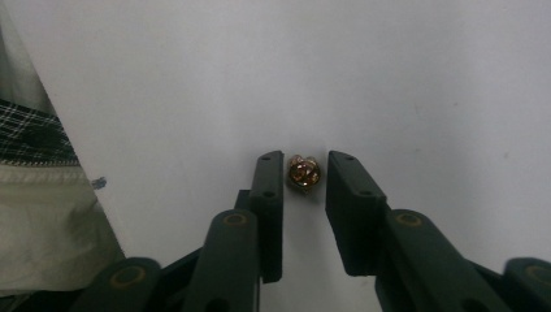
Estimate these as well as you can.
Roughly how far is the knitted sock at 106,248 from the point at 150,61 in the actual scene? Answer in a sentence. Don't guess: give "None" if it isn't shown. None
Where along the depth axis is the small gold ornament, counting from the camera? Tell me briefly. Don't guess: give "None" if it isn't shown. Estimated at 10.7cm.
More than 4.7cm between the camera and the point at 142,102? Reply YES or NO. YES
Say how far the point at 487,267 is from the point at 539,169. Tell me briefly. 4.6cm
